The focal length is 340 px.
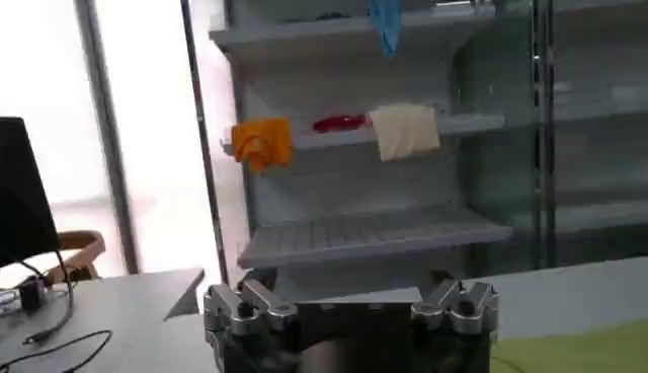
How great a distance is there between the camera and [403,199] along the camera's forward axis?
1.453 meters

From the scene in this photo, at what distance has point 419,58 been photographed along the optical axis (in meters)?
1.398

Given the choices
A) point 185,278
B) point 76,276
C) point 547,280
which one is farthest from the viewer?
point 76,276

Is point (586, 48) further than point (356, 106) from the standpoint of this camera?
No

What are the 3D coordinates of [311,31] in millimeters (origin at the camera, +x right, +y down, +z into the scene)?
(-43, -499, 1049)

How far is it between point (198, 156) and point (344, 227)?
82.8 cm

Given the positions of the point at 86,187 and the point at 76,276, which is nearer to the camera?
the point at 76,276

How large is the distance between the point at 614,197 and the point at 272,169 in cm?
123.1

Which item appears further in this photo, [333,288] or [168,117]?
[168,117]

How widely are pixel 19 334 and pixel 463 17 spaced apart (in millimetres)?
1350

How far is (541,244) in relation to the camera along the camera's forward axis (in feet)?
3.188

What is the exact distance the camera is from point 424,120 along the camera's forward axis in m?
1.036

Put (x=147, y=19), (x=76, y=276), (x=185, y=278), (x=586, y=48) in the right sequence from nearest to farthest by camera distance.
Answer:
(x=185, y=278) < (x=586, y=48) < (x=76, y=276) < (x=147, y=19)

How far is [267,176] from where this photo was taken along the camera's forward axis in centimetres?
140.5

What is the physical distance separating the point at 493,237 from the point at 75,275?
5.397ft

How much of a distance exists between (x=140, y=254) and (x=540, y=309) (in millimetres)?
1756

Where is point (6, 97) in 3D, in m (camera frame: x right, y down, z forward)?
(-1.542, -0.448, 1.611)

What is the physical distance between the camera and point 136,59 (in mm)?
1578

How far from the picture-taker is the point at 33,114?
1.623 metres

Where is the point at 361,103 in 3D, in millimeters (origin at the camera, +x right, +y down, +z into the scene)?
(156, -367, 1416)

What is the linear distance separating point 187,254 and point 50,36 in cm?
122.5

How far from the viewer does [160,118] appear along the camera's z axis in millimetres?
1612

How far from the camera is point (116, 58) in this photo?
62.09 inches
